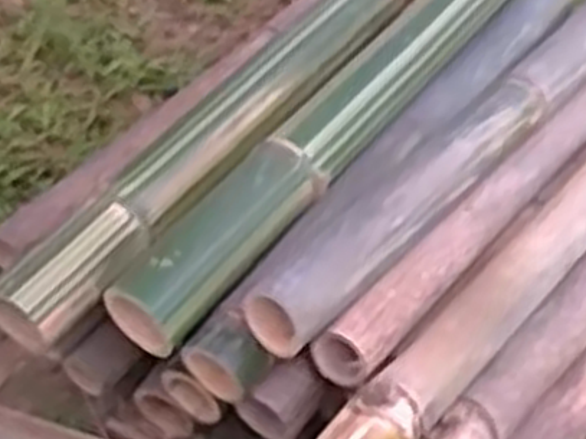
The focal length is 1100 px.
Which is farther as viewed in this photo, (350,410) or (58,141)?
(58,141)

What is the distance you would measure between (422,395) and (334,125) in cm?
25.8

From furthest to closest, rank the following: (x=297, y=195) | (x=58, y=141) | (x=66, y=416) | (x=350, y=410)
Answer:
(x=58, y=141)
(x=66, y=416)
(x=297, y=195)
(x=350, y=410)

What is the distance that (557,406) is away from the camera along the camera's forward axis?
0.898 meters

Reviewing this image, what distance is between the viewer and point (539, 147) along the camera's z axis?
1.024m

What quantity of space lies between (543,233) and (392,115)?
174 millimetres

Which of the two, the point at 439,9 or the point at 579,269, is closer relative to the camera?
the point at 579,269

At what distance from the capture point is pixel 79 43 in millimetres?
1255

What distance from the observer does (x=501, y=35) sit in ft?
3.543

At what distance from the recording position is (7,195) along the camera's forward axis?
1.135m

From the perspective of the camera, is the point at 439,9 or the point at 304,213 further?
the point at 439,9

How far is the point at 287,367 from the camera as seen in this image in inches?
34.08

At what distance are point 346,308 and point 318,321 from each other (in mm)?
28

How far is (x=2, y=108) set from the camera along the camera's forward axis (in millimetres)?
1192

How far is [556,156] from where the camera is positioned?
3.431 feet

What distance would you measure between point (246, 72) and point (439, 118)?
18.8 cm

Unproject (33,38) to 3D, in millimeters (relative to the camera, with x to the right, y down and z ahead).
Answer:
(-289, -204, 1262)

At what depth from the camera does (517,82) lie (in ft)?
3.317

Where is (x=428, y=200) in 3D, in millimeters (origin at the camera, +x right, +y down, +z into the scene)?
(112, -15, 904)

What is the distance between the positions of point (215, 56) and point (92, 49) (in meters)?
0.139

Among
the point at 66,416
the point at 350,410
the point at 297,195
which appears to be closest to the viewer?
the point at 350,410

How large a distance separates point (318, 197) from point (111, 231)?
0.566 feet

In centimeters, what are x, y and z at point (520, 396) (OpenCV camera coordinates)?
(18.1, 14.1, 86.4)
